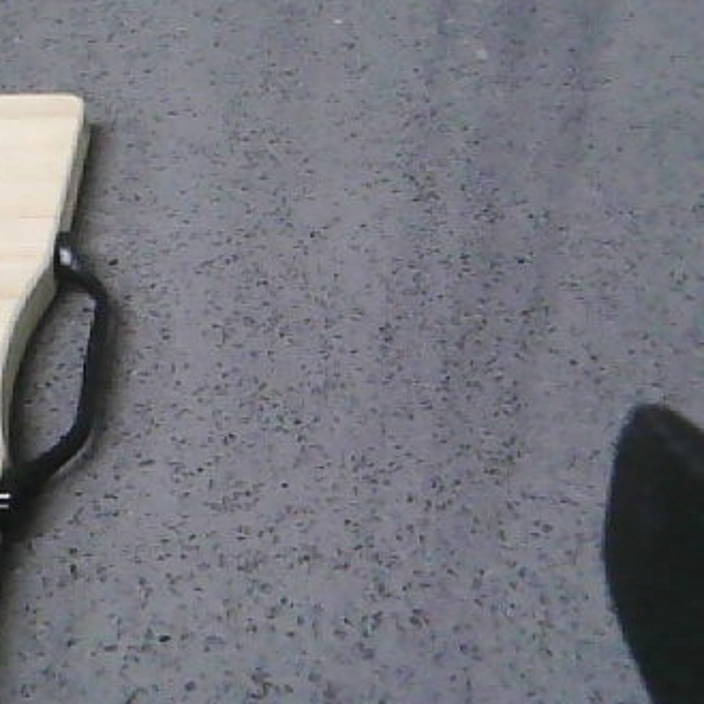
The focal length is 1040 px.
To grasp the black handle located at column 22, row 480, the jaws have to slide left.
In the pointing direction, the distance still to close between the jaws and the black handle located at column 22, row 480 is 0.15 metres.
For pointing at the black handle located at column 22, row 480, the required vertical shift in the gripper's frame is down.
